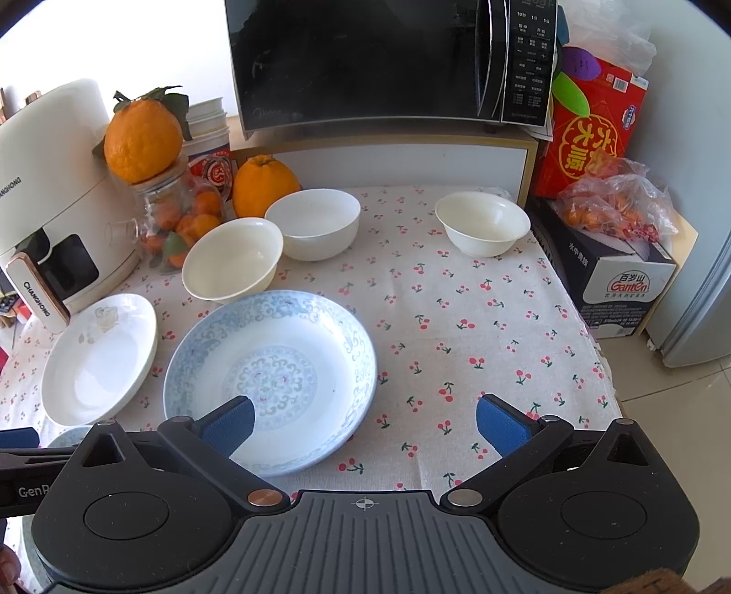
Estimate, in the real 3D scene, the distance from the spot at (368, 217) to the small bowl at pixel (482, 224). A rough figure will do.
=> 6 inches
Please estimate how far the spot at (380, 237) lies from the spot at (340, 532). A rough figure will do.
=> 15 inches
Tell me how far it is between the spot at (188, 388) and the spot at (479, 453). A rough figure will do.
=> 10 inches
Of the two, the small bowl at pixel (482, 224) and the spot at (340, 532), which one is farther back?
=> the small bowl at pixel (482, 224)
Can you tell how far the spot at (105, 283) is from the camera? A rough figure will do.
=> 14 inches
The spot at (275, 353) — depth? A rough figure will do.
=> 12 inches
